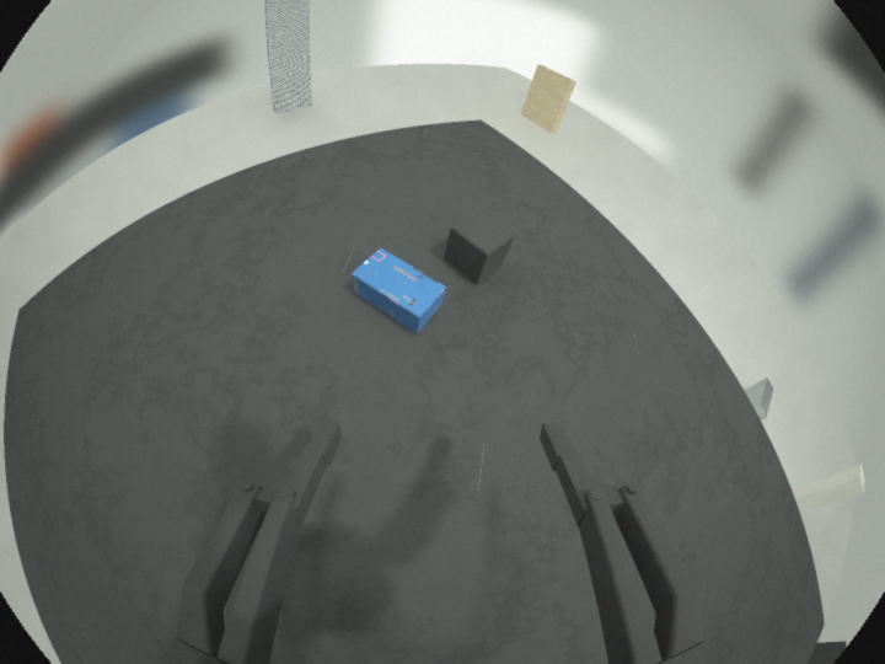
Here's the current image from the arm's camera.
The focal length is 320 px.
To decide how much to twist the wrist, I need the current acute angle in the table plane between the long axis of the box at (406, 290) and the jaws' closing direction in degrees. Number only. 33
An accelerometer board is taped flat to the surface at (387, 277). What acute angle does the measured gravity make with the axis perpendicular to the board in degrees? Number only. 0
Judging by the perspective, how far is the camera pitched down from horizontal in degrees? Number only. 59
